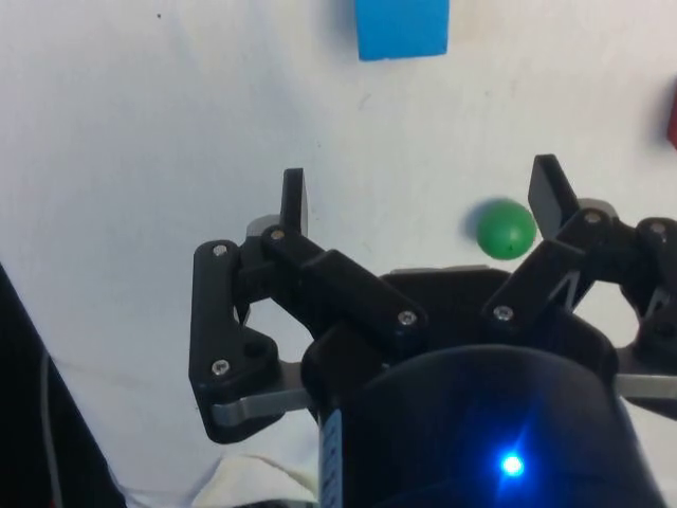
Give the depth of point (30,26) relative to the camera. Looks like 40.2 cm.
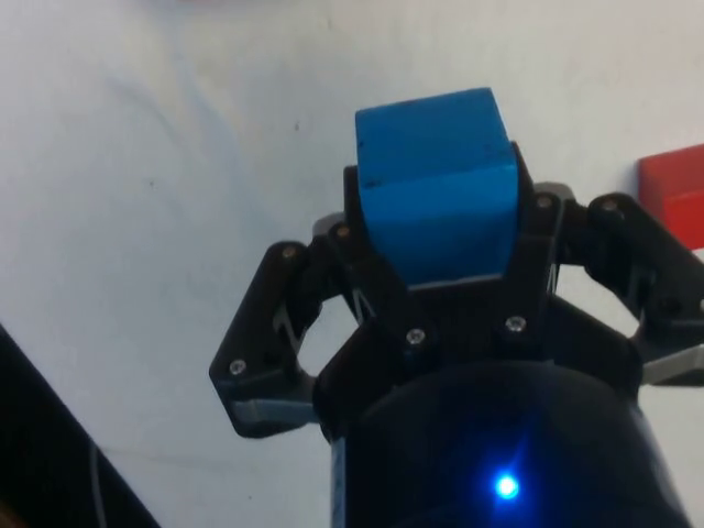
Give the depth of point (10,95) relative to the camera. Looks like 42.5 cm.
